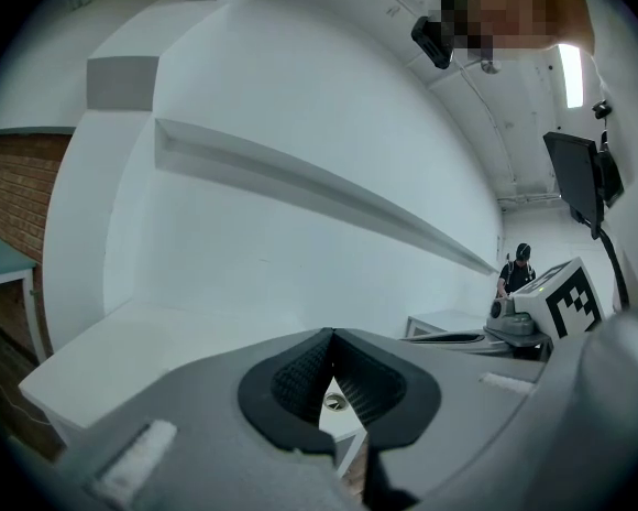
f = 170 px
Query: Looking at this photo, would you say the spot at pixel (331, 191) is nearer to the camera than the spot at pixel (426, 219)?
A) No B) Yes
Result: B
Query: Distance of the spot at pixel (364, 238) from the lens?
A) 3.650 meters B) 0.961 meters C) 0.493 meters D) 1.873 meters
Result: B
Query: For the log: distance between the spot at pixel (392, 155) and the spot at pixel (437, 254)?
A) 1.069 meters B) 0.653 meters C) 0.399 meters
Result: A
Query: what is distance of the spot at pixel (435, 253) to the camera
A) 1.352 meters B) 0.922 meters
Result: A
